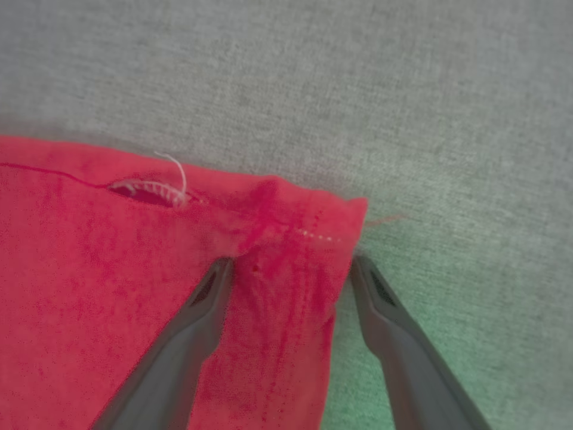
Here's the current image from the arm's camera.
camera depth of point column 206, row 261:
96 millimetres.
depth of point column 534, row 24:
105 millimetres.
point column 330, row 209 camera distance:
92 millimetres.
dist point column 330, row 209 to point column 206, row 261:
43 millimetres.
